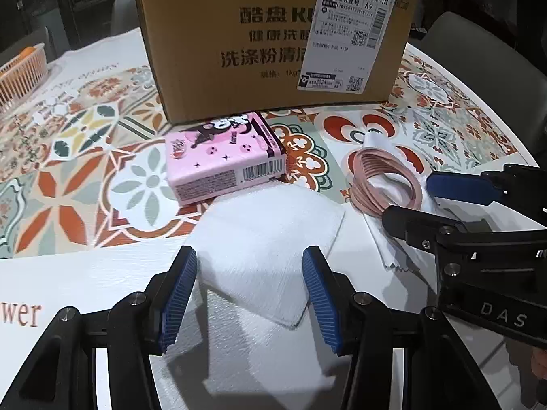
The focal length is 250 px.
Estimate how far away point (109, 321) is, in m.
0.062
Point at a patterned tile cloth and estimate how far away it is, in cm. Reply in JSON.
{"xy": [50, 164], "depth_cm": 18.9}
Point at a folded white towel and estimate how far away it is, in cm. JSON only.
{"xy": [264, 237], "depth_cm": 13.8}
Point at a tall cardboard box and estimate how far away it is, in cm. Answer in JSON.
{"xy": [273, 30], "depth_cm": 15.5}
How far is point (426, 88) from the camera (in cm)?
27.1
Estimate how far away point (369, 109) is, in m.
0.225
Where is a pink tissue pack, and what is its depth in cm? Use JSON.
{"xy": [222, 156], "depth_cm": 14.1}
